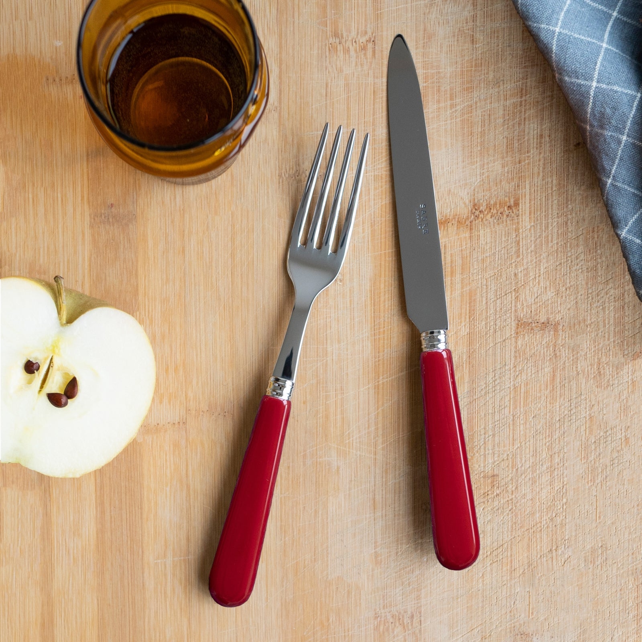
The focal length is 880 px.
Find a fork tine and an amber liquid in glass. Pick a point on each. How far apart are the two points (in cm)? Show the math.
Fork tine: at (307, 192), depth ≈ 38.8 cm
Amber liquid in glass: at (175, 82), depth ≈ 36.3 cm
Gap across the image ≈ 6.8 cm
Depth gap = 38.8 − 36.3 = 2.5 cm
Total distance = √(gap across the image² + depth gap²) = √(6.8² + 2.5²) = 7.2 cm
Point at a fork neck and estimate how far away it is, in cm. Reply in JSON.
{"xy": [293, 341], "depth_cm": 38.6}
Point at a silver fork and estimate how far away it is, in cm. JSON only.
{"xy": [282, 378], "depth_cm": 38.3}
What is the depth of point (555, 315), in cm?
39.9
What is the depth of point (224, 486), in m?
0.39
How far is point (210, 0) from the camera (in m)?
0.35
